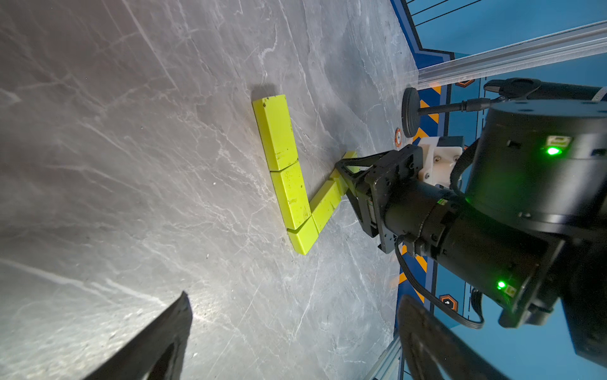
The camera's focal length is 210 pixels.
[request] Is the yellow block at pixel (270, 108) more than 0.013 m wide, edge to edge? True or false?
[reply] true
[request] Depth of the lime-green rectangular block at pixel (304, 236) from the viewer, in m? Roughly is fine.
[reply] about 0.23 m
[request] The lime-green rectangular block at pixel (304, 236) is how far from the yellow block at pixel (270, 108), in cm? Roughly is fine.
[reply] about 13 cm
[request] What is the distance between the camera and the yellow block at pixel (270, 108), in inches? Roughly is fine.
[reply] about 7 in
